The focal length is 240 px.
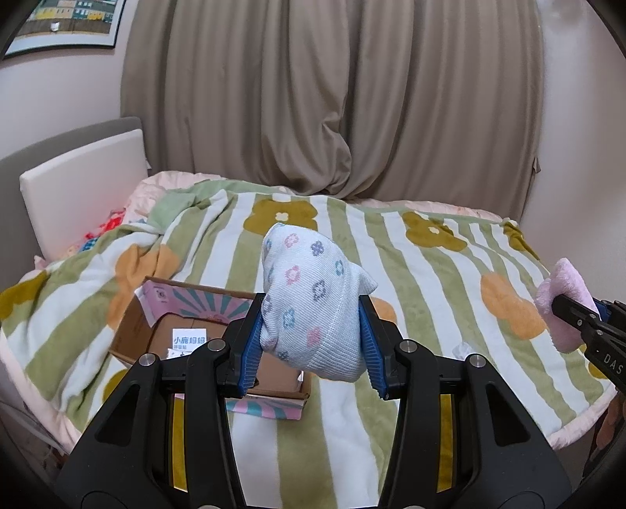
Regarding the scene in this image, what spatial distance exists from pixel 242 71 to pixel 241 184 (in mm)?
510

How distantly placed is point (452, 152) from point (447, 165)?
0.239 ft

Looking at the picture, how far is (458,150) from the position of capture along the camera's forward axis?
977 mm

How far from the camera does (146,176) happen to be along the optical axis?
0.915 m

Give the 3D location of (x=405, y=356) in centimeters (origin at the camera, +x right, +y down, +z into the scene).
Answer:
(3.1, 4.0, 7.1)

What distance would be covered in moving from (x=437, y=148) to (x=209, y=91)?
110.7cm

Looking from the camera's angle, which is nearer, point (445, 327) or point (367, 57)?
point (445, 327)

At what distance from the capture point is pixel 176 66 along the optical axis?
0.784m

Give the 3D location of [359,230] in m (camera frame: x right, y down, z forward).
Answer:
(0.157, -0.029, 0.813)

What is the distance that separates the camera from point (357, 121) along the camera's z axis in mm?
901

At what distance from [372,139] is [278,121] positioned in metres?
0.399

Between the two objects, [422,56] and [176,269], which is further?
[422,56]

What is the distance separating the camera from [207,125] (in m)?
0.946

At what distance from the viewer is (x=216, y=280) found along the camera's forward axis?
0.537 metres

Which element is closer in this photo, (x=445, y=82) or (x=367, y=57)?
(x=367, y=57)

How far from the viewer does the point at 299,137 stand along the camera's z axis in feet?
3.088

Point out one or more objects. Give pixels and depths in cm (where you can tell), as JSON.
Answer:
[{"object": "pink sock", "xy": [566, 280]}, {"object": "small clear wrapper", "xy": [464, 349]}, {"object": "cardboard box", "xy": [133, 333], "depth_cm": 30.8}]

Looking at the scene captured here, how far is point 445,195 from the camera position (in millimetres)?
1093
